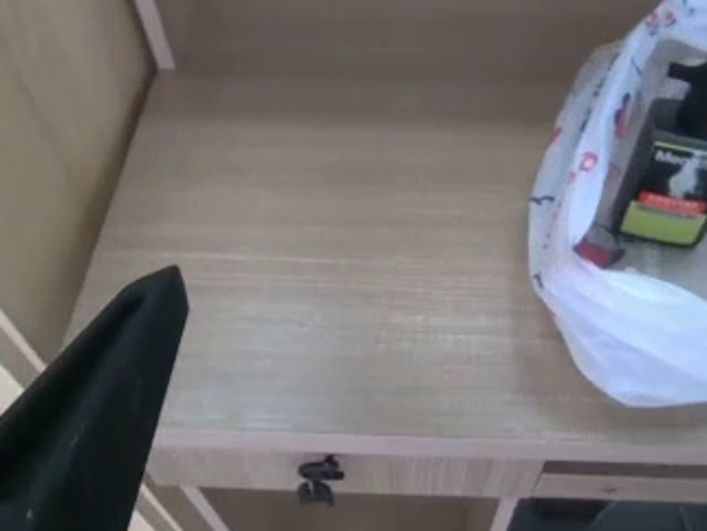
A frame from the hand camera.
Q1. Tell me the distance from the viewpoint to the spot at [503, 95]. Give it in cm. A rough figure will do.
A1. I'd say 59 cm.

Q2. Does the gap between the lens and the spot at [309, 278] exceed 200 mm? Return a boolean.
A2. true

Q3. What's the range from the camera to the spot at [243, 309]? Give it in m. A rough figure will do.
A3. 0.47 m from the camera.

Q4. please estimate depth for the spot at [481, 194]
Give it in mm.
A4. I'd estimate 524 mm.

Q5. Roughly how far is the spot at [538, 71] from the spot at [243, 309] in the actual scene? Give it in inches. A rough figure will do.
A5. My estimate is 12 in.

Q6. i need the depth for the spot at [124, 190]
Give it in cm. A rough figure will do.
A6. Roughly 54 cm from the viewpoint.

